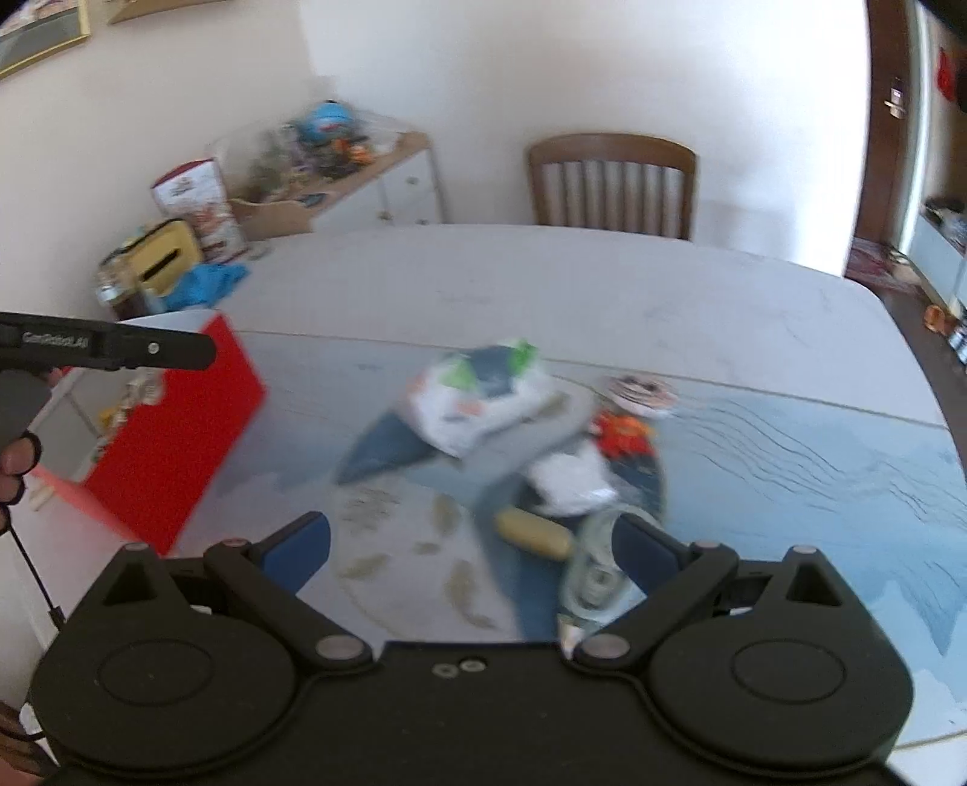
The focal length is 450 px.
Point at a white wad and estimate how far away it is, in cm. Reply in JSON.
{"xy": [569, 478], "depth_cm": 28.9}
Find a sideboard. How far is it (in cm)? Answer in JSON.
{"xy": [341, 187], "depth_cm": 93.9}
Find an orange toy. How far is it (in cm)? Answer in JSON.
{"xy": [623, 433], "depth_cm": 31.3}
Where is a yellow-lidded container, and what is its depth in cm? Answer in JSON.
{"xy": [164, 263], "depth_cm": 67.1}
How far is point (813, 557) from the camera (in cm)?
7.3
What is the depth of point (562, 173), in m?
1.072
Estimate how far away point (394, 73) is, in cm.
104.4
